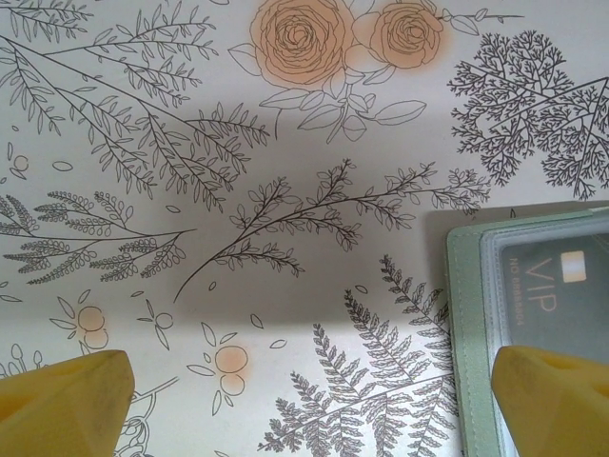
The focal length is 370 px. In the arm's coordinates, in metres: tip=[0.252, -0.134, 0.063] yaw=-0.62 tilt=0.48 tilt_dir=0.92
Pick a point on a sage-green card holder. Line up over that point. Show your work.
Sage-green card holder: pixel (529, 285)
Where the gripper would land: (311, 320)
Gap right in the image ≈ 0.085 m
Gap up in the image ≈ 0.012 m
Image right, in the arm's axes = (cos(yaw), sin(yaw)) = (cos(-0.62), sin(-0.62)) = (0.814, -0.581)
Image up, in the arm's axes = (-sin(yaw), cos(yaw)) = (0.581, 0.814)
Move = gap right × image right + gap up × image up = 0.085 × (0.814, -0.581) + 0.012 × (0.581, 0.814) = (0.076, -0.040) m
Target = tip + move = (0.252, -0.134) + (0.076, -0.040) = (0.328, -0.174) m
Length of the move = √(0.076² + (-0.040)²) = 0.086 m
Lined up to begin with (within 0.02 m)? 0.086 ≥ 0.02, so no
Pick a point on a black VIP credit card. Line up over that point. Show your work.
Black VIP credit card: pixel (555, 278)
Where the gripper would land: (311, 320)
Gap right in the image ≈ 0.094 m
Gap up in the image ≈ 0.015 m
Image right, in the arm's axes = (cos(yaw), sin(yaw)) = (cos(-0.62), sin(-0.62)) = (0.814, -0.581)
Image up, in the arm's axes = (-sin(yaw), cos(yaw)) = (0.581, 0.814)
Move = gap right × image right + gap up × image up = 0.094 × (0.814, -0.581) + 0.015 × (0.581, 0.814) = (0.085, -0.042) m
Target = tip + move = (0.252, -0.134) + (0.085, -0.042) = (0.337, -0.176) m
Length of the move = √(0.085² + (-0.042)²) = 0.095 m
Lined up to begin with (within 0.02 m)? 0.095 ≥ 0.02, so no
